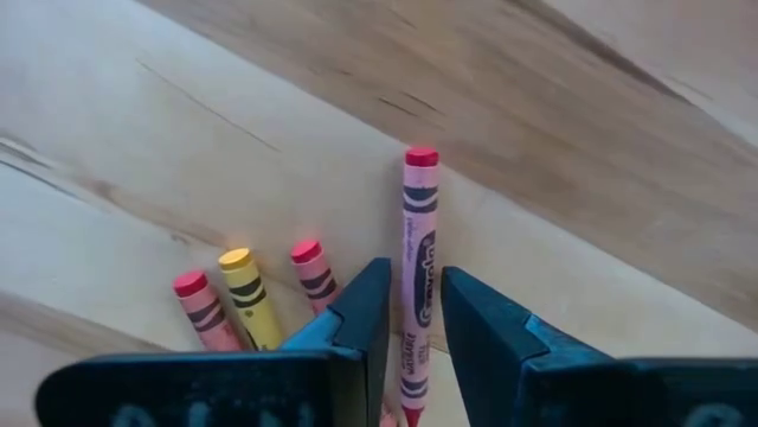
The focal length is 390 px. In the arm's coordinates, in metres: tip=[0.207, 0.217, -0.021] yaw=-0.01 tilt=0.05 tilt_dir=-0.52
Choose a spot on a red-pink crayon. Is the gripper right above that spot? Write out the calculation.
Red-pink crayon: at (417, 225)
Going straight down, the gripper lands at: (423, 279)
Error right in the picture ≈ -0.004 m
Error up in the picture ≈ 0.023 m
Picture right, in the arm's axes = (cos(yaw), sin(yaw)) = (cos(-0.01), sin(-0.01)) = (1.000, -0.010)
Picture up, in the arm's axes = (-sin(yaw), cos(yaw)) = (0.010, 1.000)
Move = error right * picture right + error up * picture up = -0.004 * (1.000, -0.010) + 0.023 * (0.010, 1.000) = (-0.004, 0.023) m
Target = tip + move = (0.207, 0.217) + (-0.004, 0.023) = (0.203, 0.240) m
Distance to move = sqrt((-0.004)^2 + 0.023^2) = 0.023 m
Lined up (within 0.02 m)? 0.023 >= 0.02, so no
